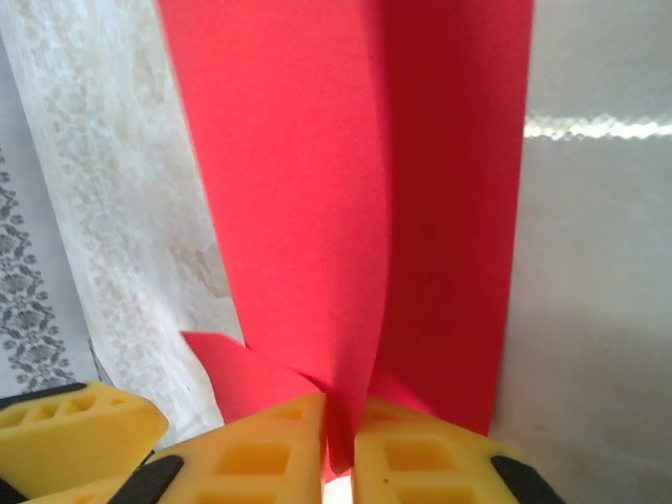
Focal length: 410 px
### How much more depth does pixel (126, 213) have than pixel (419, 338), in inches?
Around 6.6in

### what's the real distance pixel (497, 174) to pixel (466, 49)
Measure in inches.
Around 0.8in

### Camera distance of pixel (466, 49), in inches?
Around 2.6in

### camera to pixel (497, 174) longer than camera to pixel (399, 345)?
No

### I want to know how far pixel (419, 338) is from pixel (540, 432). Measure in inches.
Around 1.1in

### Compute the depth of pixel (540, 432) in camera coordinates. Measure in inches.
Around 3.0in

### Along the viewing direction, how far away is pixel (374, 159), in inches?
Around 3.5in

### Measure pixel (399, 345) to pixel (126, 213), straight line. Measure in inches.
Around 8.8in

